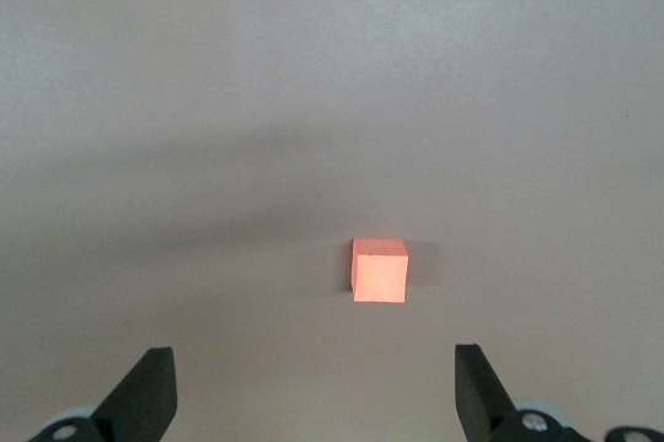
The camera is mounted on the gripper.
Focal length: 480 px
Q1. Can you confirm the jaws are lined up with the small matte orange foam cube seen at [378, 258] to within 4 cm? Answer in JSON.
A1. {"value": false}

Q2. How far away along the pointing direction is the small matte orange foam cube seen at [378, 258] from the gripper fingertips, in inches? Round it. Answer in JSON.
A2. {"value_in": 15}

